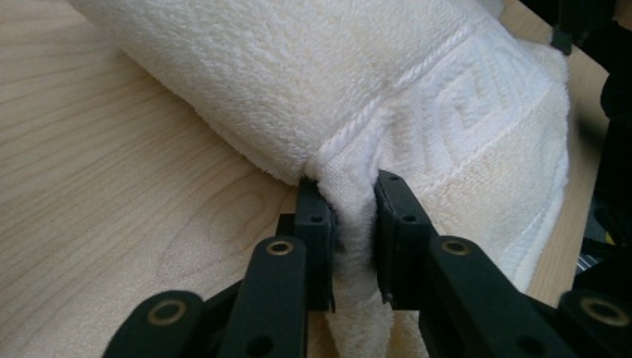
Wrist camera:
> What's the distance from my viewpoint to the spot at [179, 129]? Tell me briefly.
The depth is 4.9 inches.
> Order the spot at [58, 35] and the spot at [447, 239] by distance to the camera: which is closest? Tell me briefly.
The spot at [447, 239] is in front.
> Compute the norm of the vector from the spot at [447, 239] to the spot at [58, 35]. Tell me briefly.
Around 6.2 inches.
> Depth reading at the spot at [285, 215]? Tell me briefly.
Approximately 3.5 inches.
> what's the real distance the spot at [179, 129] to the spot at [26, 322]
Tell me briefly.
2.9 inches
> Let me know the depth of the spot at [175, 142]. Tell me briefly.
4.7 inches from the camera.
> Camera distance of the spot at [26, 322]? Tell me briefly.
3.2 inches, roughly.
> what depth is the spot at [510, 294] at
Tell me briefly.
I'd say 2.2 inches.
